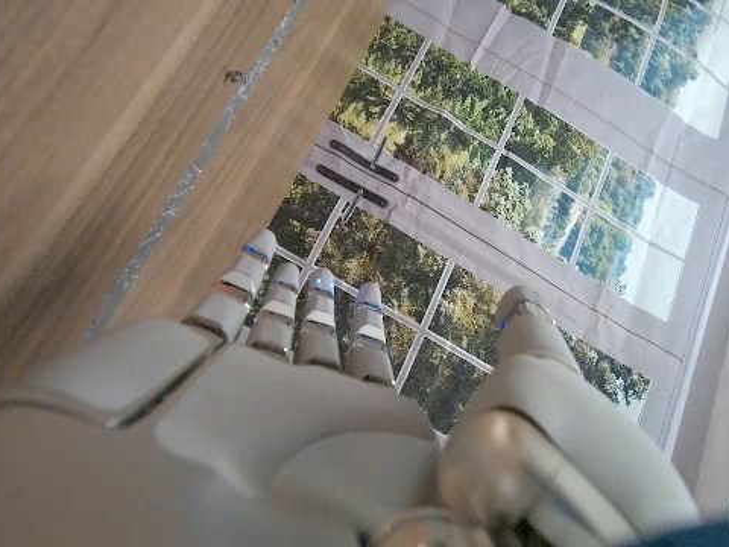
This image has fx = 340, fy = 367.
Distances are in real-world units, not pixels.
> What's the length of the vector from pixel (501, 104) to pixel (409, 139)?
The distance is about 19.3 cm.
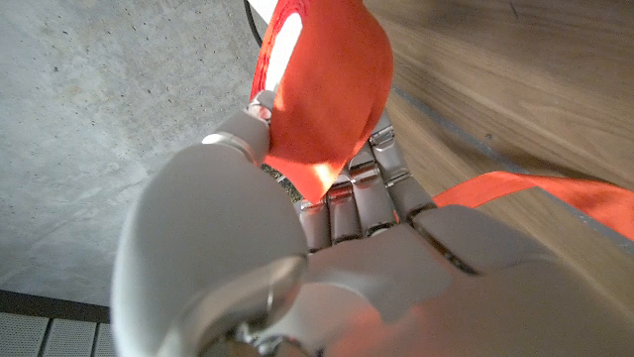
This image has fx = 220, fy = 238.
> What's the length of the vector from pixel (419, 179) to pixel (549, 65)?
The distance is about 41.2 cm.
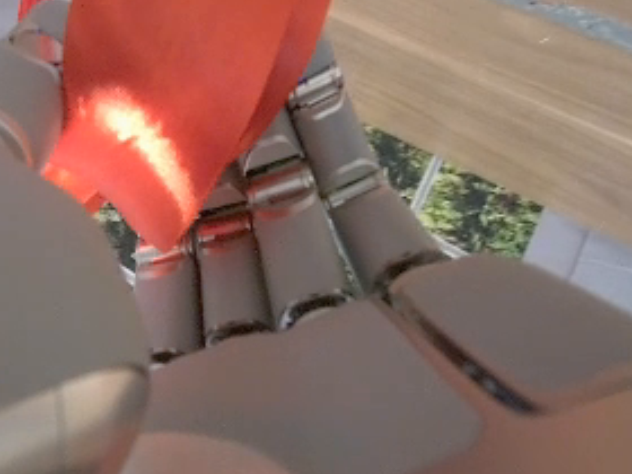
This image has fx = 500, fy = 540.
> What's the length of the vector from pixel (159, 109) to pixel (497, 154)?
The distance is about 52.5 cm.
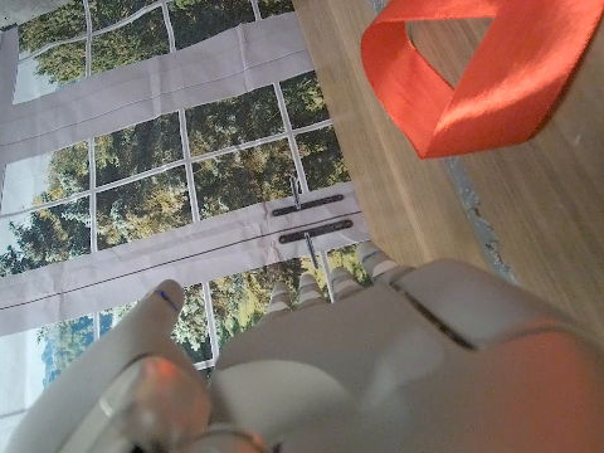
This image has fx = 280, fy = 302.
> What's the length of the vector from pixel (511, 195) to pixel (588, 247)?
The distance is about 4.2 cm.
